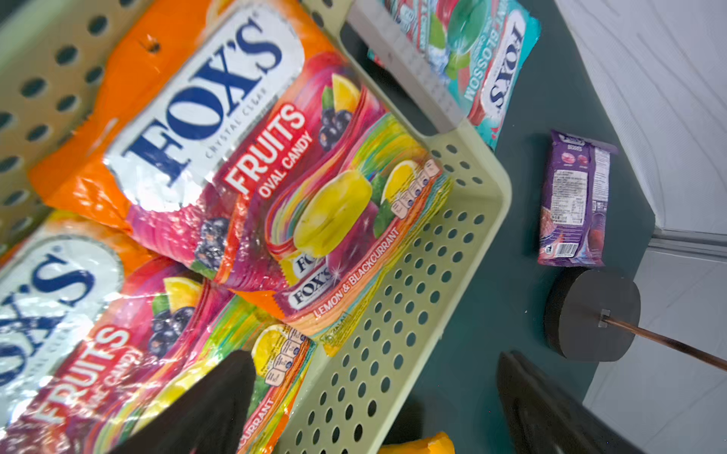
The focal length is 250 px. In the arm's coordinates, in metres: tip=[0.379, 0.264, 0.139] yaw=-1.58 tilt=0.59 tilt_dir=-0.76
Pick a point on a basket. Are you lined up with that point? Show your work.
Basket: at (357, 386)
Going straight down, the gripper lands at: (329, 309)
Error right in the picture ~ 0.027 m
Error up in the picture ~ -0.064 m
Picture right, in the arm's axes = (cos(yaw), sin(yaw)) = (cos(-1.58), sin(-1.58)) = (-0.009, -1.000)
Picture up, in the arm's axes = (-sin(yaw), cos(yaw)) = (1.000, -0.009)
Move = error right * picture right + error up * picture up = 0.027 * (-0.009, -1.000) + (-0.064) * (1.000, -0.009) = (-0.064, -0.026) m
Goal = tip + move = (0.379, 0.264) + (-0.064, -0.026) = (0.315, 0.238) m
Distance to move = sqrt((-0.064)**2 + (-0.026)**2) = 0.069 m
Lined up (within 0.02 m)? 0.069 >= 0.02, so no
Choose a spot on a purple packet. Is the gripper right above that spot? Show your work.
Purple packet: at (574, 207)
Going straight down, the gripper lands at: (329, 309)
Error right in the picture ~ 0.325 m
Error up in the picture ~ 0.061 m
Picture right, in the arm's axes = (cos(yaw), sin(yaw)) = (cos(-1.58), sin(-1.58)) = (-0.009, -1.000)
Picture up, in the arm's axes = (-sin(yaw), cos(yaw)) = (1.000, -0.009)
Move = error right * picture right + error up * picture up = 0.325 * (-0.009, -1.000) + 0.061 * (1.000, -0.009) = (0.058, -0.326) m
Goal = tip + move = (0.379, 0.264) + (0.058, -0.326) = (0.437, -0.062) m
Distance to move = sqrt(0.058**2 + (-0.326)**2) = 0.331 m
Lined up (within 0.02 m)? 0.331 >= 0.02, so no
